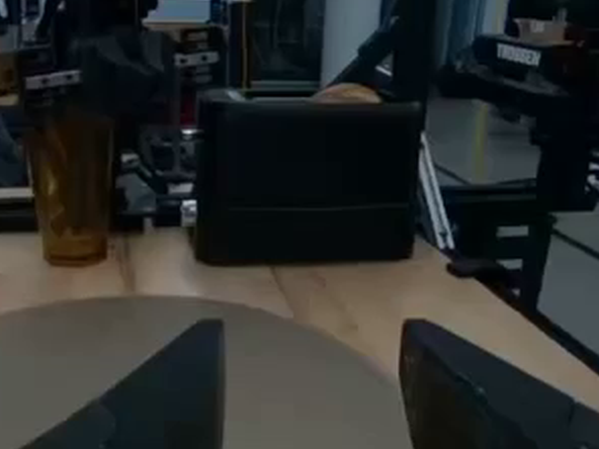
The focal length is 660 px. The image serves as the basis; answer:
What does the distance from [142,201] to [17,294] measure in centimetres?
21.5

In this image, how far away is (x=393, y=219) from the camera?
26.61 inches

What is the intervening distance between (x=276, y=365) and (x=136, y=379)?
1.328 feet

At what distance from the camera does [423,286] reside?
0.632 m

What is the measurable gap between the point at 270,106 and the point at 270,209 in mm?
99

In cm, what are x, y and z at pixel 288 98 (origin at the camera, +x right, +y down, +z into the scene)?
(-1.2, -12.6, 66.1)

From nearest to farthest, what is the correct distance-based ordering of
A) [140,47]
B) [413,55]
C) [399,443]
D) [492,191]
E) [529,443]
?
[529,443]
[399,443]
[140,47]
[413,55]
[492,191]

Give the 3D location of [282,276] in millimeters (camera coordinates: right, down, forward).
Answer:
(-17, 50, 636)

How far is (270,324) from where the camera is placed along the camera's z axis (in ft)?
1.760

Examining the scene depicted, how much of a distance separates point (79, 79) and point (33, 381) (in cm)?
24.7

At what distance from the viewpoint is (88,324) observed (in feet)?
1.704

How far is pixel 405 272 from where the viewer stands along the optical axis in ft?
2.179

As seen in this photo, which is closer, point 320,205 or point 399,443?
point 399,443

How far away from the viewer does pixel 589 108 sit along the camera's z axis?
0.824 meters

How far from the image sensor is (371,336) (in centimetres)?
53.0

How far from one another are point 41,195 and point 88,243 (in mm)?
64

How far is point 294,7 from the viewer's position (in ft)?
17.318

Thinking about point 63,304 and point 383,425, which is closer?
point 383,425

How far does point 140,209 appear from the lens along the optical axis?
0.747m

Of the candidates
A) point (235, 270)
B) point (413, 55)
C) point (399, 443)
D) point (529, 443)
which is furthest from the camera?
point (413, 55)

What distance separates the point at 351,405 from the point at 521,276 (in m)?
0.523

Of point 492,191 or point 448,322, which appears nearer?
point 448,322

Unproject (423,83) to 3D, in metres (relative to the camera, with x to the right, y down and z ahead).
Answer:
(0.142, -0.161, 0.764)
